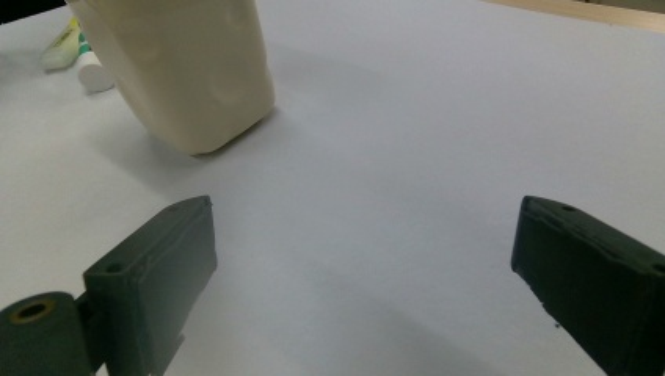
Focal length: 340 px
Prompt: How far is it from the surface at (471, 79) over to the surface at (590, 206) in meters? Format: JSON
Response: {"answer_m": 0.129}

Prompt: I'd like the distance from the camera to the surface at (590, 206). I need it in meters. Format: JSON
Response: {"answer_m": 0.173}

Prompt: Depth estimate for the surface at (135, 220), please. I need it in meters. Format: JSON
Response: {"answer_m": 0.193}

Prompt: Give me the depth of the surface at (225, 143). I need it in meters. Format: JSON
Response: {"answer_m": 0.223}

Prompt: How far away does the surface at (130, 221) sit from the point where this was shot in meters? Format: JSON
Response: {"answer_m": 0.192}

